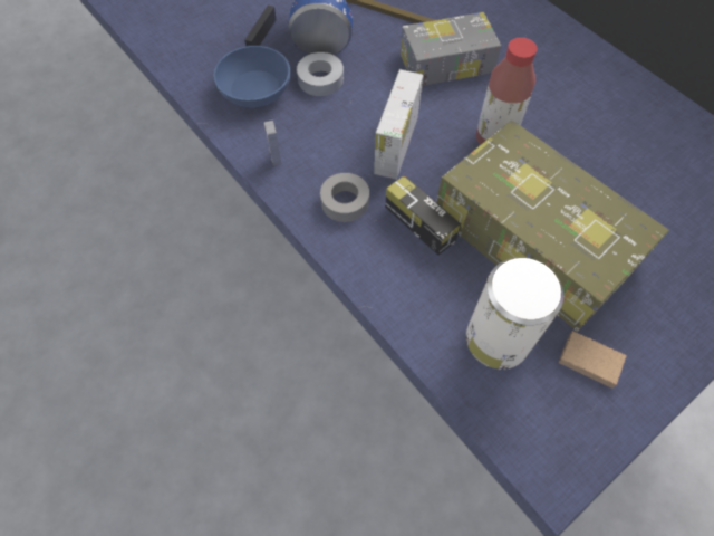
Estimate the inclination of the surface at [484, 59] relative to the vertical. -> 0°
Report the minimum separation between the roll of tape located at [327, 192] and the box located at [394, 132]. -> 25 mm
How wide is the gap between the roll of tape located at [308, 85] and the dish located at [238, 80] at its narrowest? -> 10 mm
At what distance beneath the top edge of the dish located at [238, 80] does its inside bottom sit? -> 28 mm
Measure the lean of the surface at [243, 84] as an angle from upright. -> 90°
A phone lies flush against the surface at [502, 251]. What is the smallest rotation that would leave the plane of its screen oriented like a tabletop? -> 90°
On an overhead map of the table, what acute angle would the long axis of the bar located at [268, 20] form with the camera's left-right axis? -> 70°
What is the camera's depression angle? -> 61°
